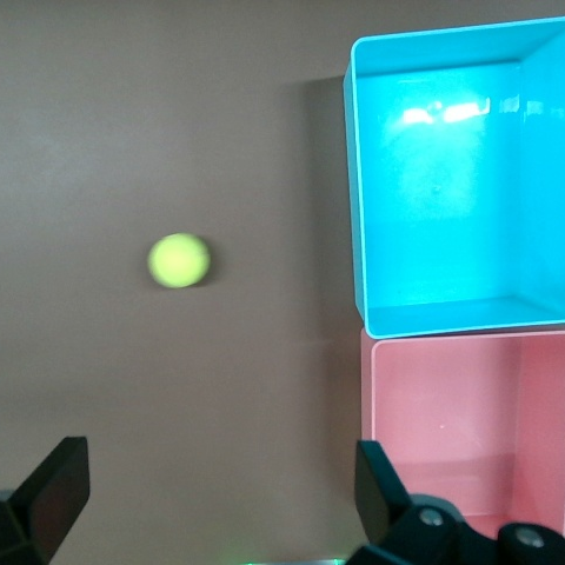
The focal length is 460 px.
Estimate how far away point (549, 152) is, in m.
0.523
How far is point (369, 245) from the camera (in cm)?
60.0
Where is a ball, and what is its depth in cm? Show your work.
Location: (178, 258)
Opposite edges: (178, 233), (178, 287)
Apparent size = 287 - 233 = 54 px
Real size ~ 6.8 cm
Distance from the camera = focal length * real size / apparent size = 460 * 6.8 / 54 = 57.9 cm
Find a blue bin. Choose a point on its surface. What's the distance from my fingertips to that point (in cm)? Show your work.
Where the fingertips would meet: pixel (226, 450), depth ~ 16.4 cm
Blue bin: pixel (466, 117), depth ~ 56.8 cm
Ahead = object depth - fingertip depth = 56.8 - 16.4 = 40.4 cm
Right of the fingertips ~ 27.6 cm
Down from the fingertips ~ -27.0 cm
Distance = sqrt(ahead**2 + right**2 + down**2) = sqrt(40.4**2 + 27.6**2 + (-27.0)**2) = 55.9 cm
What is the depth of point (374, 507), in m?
0.124
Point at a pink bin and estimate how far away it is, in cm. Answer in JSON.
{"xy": [469, 412], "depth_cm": 63.7}
